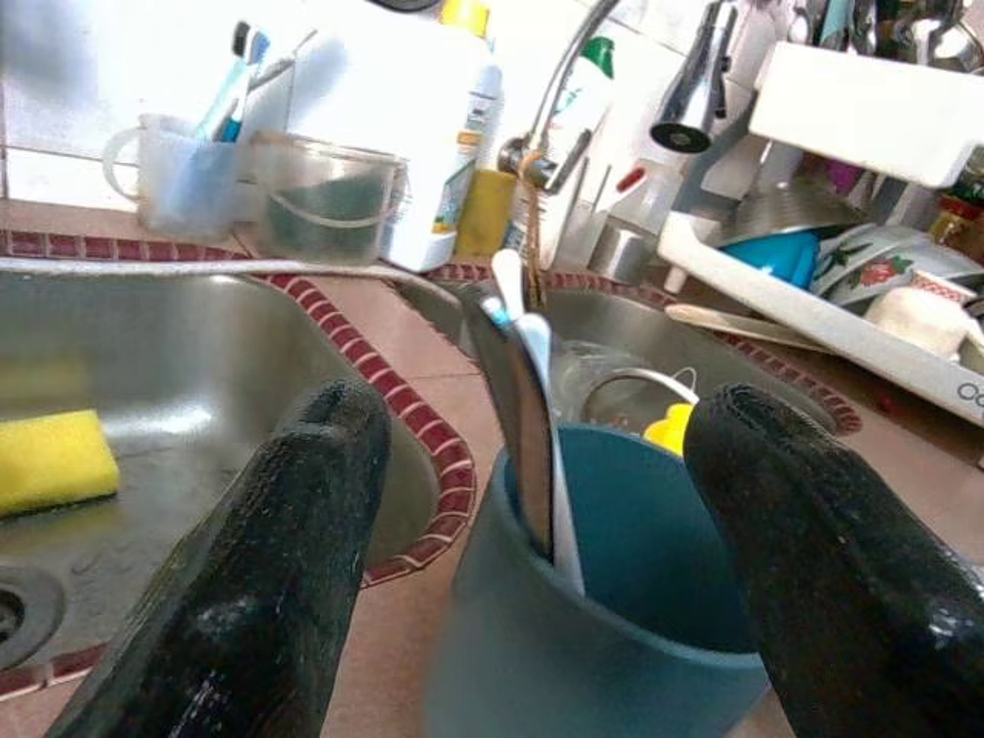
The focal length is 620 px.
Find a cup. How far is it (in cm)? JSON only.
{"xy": [186, 172], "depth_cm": 45.0}
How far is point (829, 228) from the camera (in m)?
0.768
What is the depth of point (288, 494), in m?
0.067
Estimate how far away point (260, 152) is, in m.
0.459
